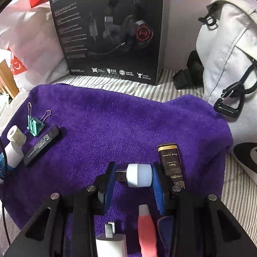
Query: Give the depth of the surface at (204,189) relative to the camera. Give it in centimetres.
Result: 9.4cm
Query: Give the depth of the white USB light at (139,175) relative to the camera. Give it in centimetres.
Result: 10.2cm
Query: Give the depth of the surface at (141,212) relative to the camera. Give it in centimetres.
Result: 9.2cm
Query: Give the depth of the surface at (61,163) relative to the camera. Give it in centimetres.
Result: 13.4cm
